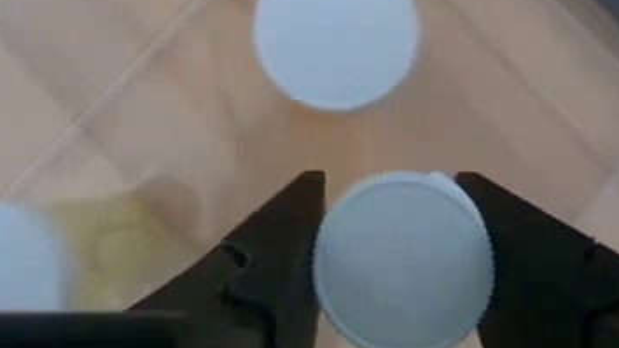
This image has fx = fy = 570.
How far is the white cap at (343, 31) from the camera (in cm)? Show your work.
Real size ≈ 2.4 cm
Edges: (254, 31), (418, 31)
Size in the image = 418 - 254 = 164 px
Depth = focal length × real size / size in the image = 570 × 2.4 / 164 = 8.3 cm
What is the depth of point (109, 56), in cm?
14.5
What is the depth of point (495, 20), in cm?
15.2
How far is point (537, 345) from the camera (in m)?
0.072
